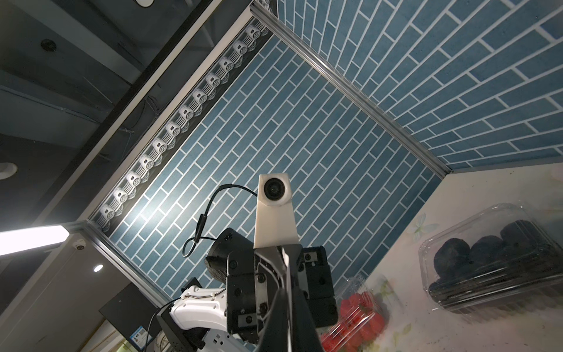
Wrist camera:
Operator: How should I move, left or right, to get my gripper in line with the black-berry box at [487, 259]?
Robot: Right
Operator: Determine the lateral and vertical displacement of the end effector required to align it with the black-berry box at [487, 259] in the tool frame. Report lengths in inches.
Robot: 13.1 in to the right, 6.4 in down
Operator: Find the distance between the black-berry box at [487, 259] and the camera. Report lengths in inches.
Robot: 12.8 in
